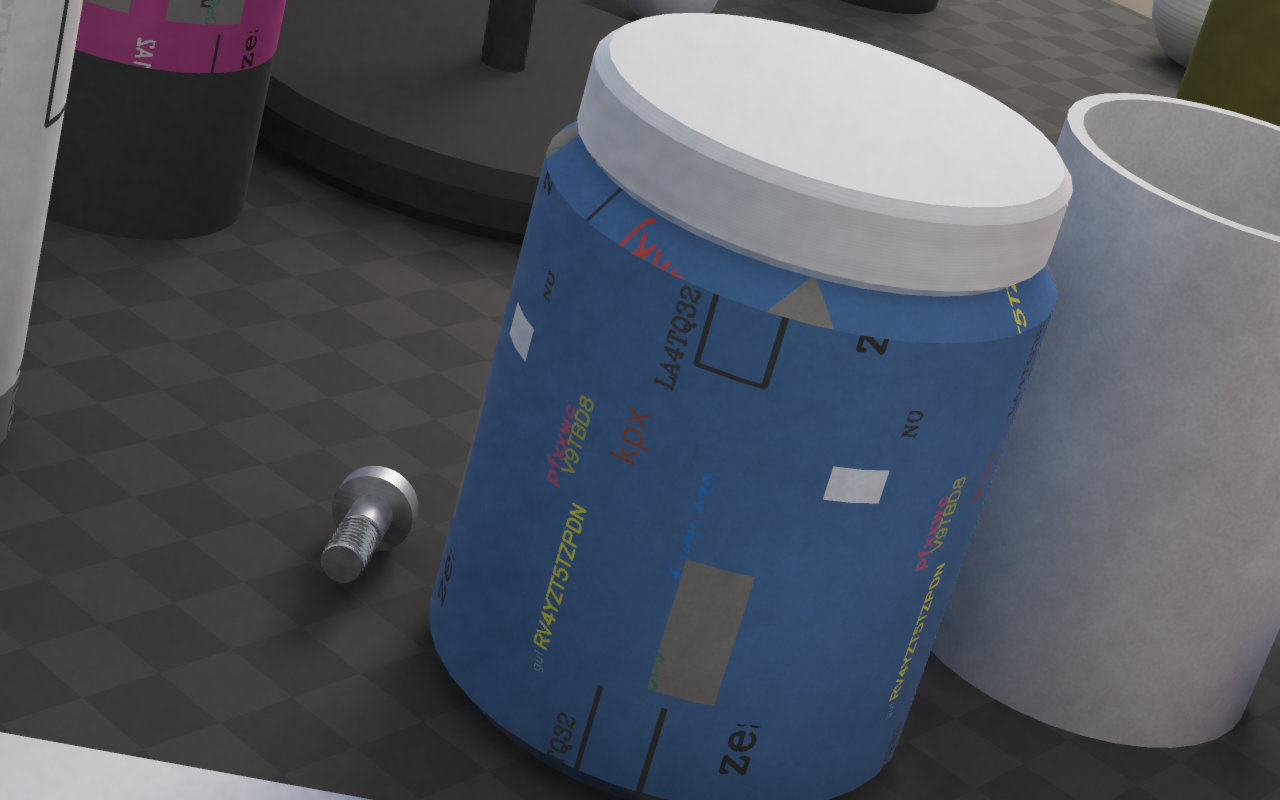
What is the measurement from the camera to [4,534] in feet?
1.461

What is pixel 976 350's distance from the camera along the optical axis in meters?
0.389

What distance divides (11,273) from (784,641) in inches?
5.84

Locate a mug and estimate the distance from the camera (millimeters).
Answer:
(1141, 442), 454 millimeters

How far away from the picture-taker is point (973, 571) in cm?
48.1

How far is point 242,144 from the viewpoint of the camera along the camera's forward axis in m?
0.574

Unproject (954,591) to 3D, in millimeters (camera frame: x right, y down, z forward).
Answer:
(59, 36, 486)

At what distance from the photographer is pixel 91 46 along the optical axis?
1.787ft

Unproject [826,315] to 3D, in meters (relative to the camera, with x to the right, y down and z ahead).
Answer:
(0.027, -0.012, 0.379)

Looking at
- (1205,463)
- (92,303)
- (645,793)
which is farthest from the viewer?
(92,303)

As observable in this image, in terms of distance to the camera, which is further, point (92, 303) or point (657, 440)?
point (92, 303)

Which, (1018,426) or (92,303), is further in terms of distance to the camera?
(92,303)

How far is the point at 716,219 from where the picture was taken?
379mm

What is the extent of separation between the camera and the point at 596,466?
0.397 metres

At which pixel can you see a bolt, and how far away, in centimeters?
(368, 520), 45.9 centimeters

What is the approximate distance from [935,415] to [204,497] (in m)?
0.151

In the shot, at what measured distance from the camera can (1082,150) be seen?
45.5 centimetres

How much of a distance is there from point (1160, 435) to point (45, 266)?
0.778 feet

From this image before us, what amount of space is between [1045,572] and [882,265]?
112 millimetres
